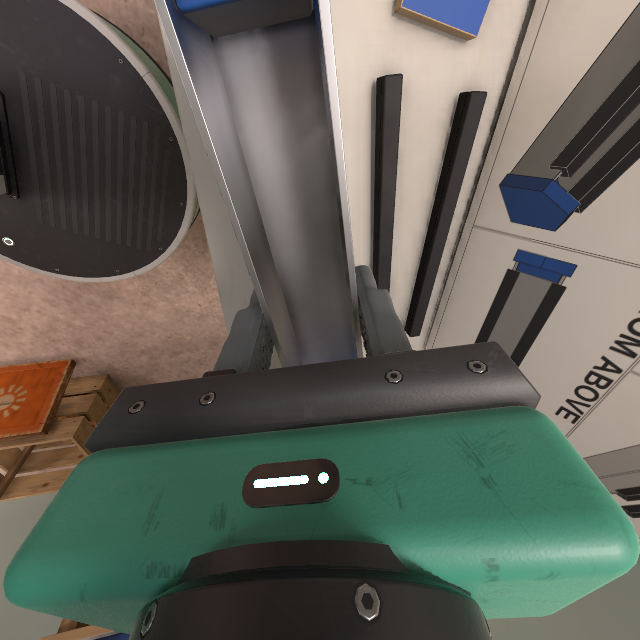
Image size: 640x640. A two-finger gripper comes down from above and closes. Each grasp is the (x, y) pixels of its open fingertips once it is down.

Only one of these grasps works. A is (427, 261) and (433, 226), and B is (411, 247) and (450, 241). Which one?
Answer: B

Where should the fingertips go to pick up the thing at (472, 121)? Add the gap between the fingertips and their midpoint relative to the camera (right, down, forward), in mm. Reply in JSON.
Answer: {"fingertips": [[414, 241], [449, 239]], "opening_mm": 33, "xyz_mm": [97, -69, 241]}

